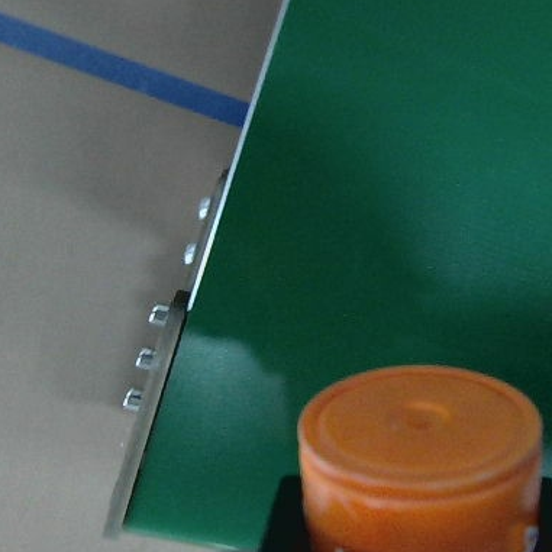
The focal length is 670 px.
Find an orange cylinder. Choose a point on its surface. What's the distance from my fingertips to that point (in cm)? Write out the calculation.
Where the fingertips would meet: at (422, 508), depth ≈ 16.0 cm
Orange cylinder: at (420, 497), depth ≈ 12.1 cm
Forward = object depth - fingertip depth = 12.1 - 16.0 = -3.9 cm
Right of the fingertips ≈ -0.3 cm
Down from the fingertips ≈ -1.6 cm
Straight-line distance = sqrt(forward^2 + right^2 + down^2) = sqrt((-3.9)^2 + (-0.3)^2 + (-1.6)^2) = 4.2 cm
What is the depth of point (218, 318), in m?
0.203
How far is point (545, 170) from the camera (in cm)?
21.0
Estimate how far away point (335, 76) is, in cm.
19.2
